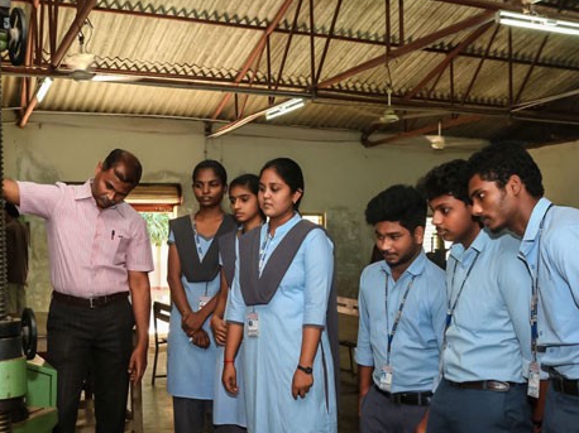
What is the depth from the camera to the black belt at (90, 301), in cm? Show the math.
Opposite edges: (51, 300), (129, 300)
Real span across the line of sight ≈ 30.9 cm
Apparent span = 129 − 51 = 78 px
Focal length ≈ 720 px
Distance = focal length × real span / apparent span = 720 × 30.9 / 78 = 285.2 cm
